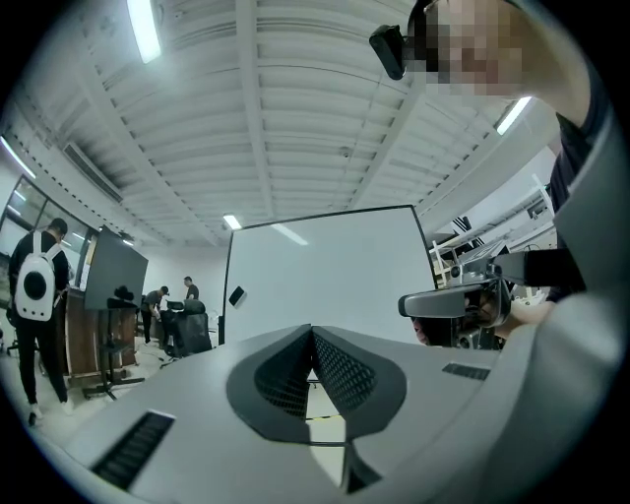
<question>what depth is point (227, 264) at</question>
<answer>The depth is 88.5 centimeters.</answer>
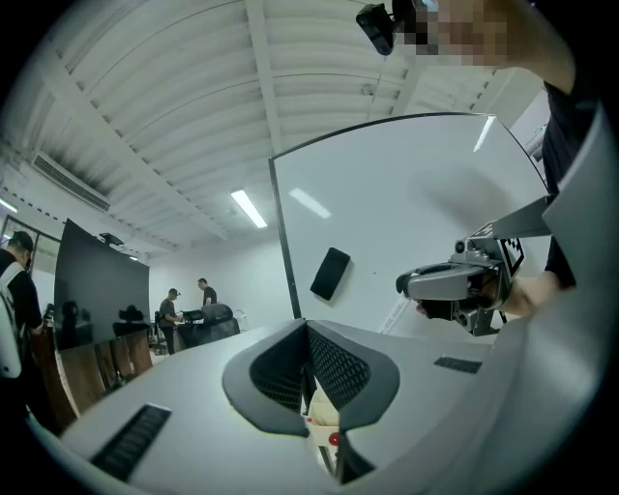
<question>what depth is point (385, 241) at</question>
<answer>The depth is 32.2 centimeters.</answer>
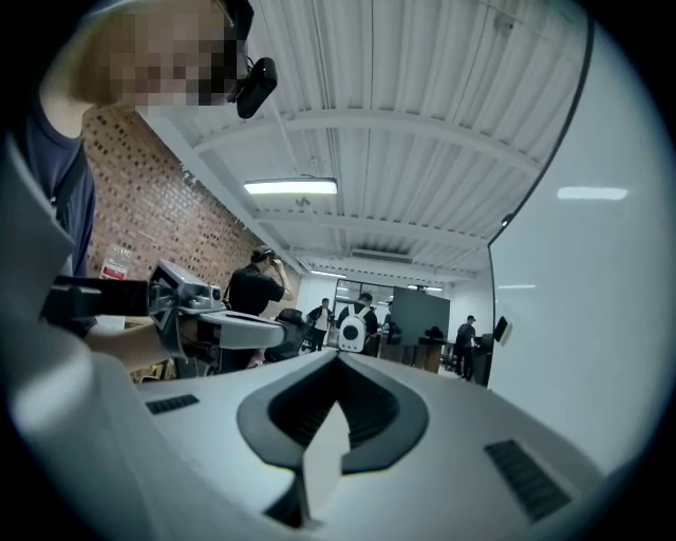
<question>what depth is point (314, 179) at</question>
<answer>The depth is 156.3 centimeters.</answer>
